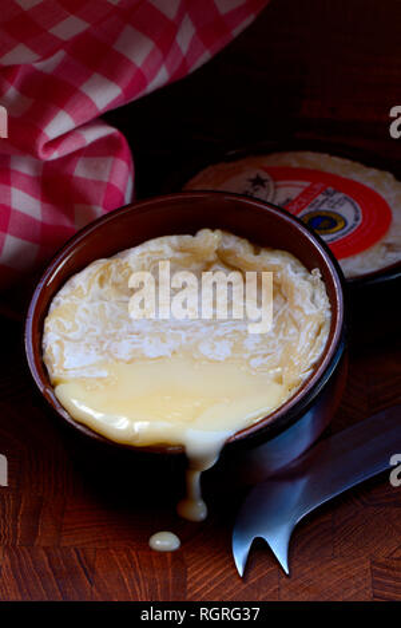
would the melted soft cheese be more than 8 in across
Answer: no
How far off is the melted soft cheese from whoever took this picture (inches)?
Answer: 19.9 in.
